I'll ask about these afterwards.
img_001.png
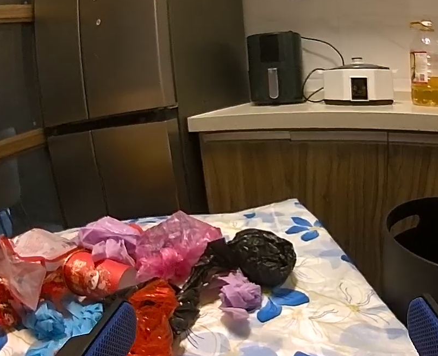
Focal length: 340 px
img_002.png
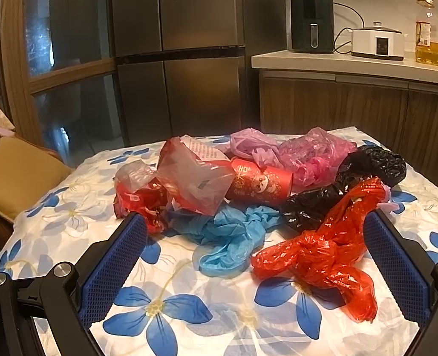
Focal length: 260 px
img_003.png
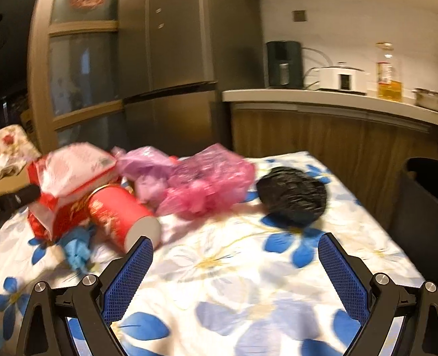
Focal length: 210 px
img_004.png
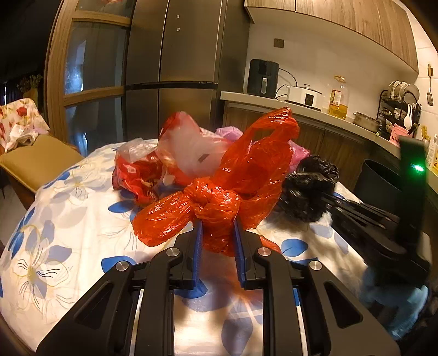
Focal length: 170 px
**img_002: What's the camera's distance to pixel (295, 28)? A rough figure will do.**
110 centimetres.

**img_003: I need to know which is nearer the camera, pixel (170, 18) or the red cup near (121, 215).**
The red cup near (121, 215).

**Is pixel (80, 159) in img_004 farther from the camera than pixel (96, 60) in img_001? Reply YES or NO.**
NO.

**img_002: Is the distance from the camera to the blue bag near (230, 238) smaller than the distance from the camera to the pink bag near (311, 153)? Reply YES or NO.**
YES.

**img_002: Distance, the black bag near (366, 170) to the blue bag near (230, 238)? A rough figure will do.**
23 centimetres.

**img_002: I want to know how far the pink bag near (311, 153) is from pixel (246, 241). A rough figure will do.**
18 centimetres.

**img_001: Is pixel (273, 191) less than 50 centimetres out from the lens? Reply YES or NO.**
NO.

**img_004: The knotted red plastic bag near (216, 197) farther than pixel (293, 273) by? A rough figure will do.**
5 centimetres.

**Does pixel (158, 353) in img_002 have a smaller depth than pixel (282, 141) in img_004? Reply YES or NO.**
NO.

